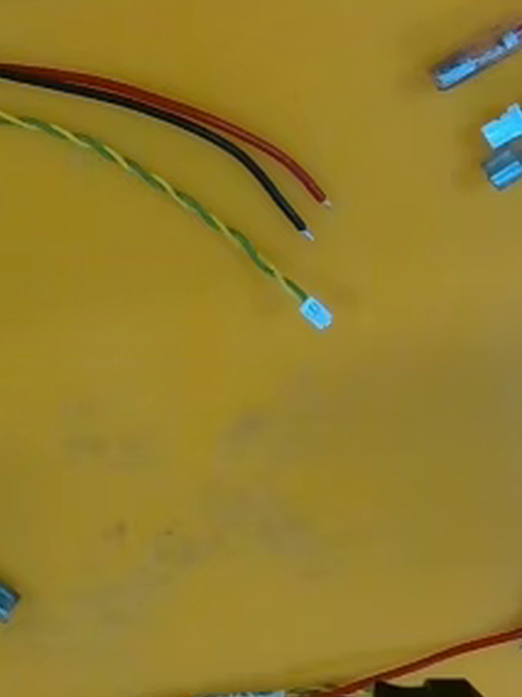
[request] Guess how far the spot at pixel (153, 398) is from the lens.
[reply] I'd estimate 8.2 in.
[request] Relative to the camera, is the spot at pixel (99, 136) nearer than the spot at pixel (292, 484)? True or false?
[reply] true
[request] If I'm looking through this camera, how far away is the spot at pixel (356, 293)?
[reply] I'd estimate 8.0 in.
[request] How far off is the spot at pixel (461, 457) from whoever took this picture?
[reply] Its depth is about 8.8 in.
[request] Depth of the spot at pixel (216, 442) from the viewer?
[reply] The spot at pixel (216, 442) sits about 8.5 in away.
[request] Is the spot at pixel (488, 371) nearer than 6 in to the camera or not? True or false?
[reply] false
